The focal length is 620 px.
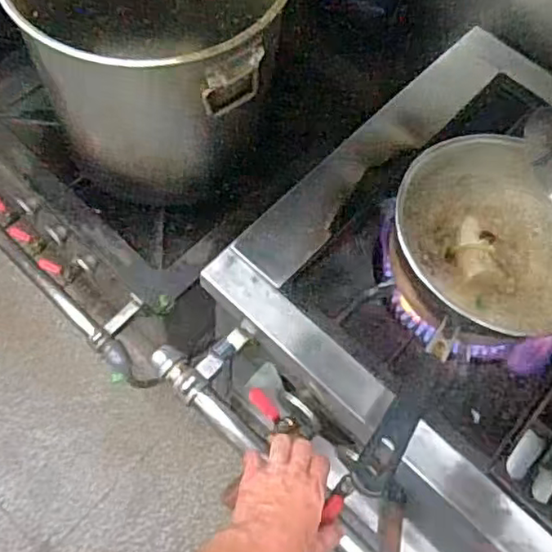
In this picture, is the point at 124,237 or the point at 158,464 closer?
the point at 124,237

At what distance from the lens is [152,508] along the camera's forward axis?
1.352 m

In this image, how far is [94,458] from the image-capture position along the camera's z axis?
1377 millimetres

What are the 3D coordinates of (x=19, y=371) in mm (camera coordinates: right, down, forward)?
(-587, 215, 1432)

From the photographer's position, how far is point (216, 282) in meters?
0.726

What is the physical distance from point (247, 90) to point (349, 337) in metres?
0.401

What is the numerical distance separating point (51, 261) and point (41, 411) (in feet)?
1.304

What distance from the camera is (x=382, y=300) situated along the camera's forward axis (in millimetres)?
739

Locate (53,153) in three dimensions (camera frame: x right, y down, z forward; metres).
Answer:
(-0.419, -0.231, 1.148)

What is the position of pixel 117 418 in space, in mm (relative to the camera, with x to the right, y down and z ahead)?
(-354, 315, 1404)

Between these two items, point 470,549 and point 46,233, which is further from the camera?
point 46,233

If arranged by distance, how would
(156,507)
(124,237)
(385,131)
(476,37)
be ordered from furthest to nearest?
(156,507) > (124,237) > (476,37) > (385,131)

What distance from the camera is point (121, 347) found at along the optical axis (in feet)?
3.756

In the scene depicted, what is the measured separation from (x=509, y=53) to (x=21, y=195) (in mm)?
905

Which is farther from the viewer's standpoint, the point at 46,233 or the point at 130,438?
the point at 130,438

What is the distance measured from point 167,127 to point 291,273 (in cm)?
36.8

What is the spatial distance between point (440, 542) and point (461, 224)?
1.169 feet

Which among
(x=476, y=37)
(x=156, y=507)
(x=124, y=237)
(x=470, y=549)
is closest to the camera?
(x=470, y=549)

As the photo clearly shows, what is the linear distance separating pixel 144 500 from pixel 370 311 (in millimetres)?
846

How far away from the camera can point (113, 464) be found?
1377 millimetres

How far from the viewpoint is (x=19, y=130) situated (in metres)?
1.135

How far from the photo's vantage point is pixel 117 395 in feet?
4.634

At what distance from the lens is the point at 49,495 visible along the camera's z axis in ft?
4.381
